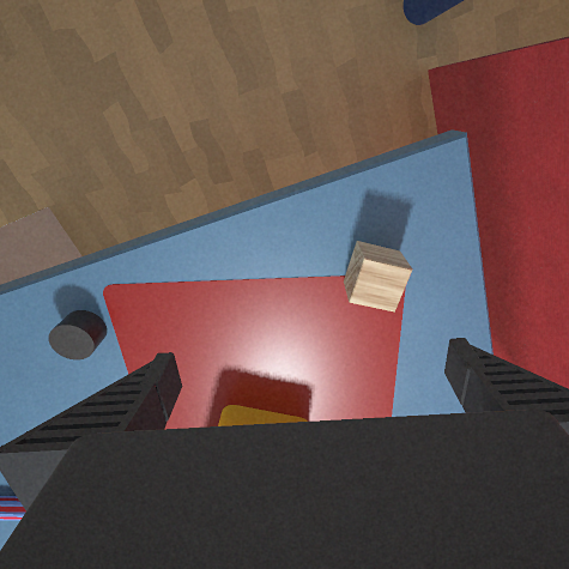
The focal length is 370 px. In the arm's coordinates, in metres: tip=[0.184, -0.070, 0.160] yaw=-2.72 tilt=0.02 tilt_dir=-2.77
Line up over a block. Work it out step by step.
Block: at (376, 277)
Going straight down, the gripper lands at: (305, 244)
Offset right in the image ≈ 0.046 m
Offset up in the image ≈ -0.013 m
Image right, in the arm's axes = (cos(yaw), sin(yaw)) = (cos(-2.72), sin(-2.72)) = (-0.912, -0.409)
Image up, in the arm's axes = (-sin(yaw), cos(yaw)) = (0.409, -0.912)
Move = offset right * image right + offset up * image up = 0.046 * (-0.912, -0.409) + (-0.013) * (0.409, -0.912) = (-0.047, -0.007) m
Goal = tip + move = (0.184, -0.070) + (-0.047, -0.007) = (0.137, -0.077) m
Length of the move = sqrt((-0.047)^2 + (-0.007)^2) = 0.048 m
Lined up already (within 0.02 m)? 0.048 >= 0.02, so no
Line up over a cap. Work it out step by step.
Cap: at (78, 334)
Going straight down, the gripper lands at: (305, 244)
Offset right in the image ≈ -0.169 m
Offset up in the image ≈ -0.052 m
Image right, in the arm's axes = (cos(yaw), sin(yaw)) = (cos(-2.72), sin(-2.72)) = (-0.912, -0.409)
Image up, in the arm's axes = (-sin(yaw), cos(yaw)) = (0.409, -0.912)
Move = offset right * image right + offset up * image up = -0.169 * (-0.912, -0.409) + (-0.052) * (0.409, -0.912) = (0.133, 0.117) m
Goal = tip + move = (0.184, -0.070) + (0.133, 0.117) = (0.317, 0.047) m
Length of the move = sqrt(0.133^2 + 0.117^2) = 0.177 m
Lined up already (within 0.02 m)? 0.177 >= 0.02, so no
